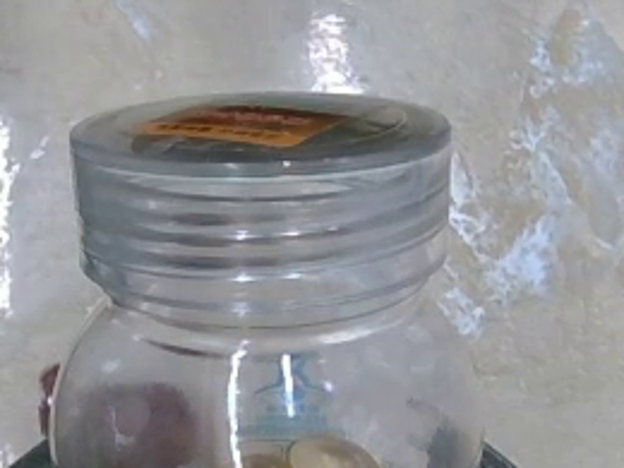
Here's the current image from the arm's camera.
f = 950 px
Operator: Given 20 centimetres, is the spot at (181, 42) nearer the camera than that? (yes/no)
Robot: No
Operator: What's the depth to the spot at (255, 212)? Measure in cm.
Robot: 8.4 centimetres
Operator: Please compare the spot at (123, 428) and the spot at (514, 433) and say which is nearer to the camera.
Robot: The spot at (123, 428)
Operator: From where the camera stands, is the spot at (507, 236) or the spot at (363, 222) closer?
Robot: The spot at (363, 222)
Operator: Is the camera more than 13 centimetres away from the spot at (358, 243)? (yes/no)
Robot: No
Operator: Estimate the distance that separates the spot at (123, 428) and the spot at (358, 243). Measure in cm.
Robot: 3.2 centimetres
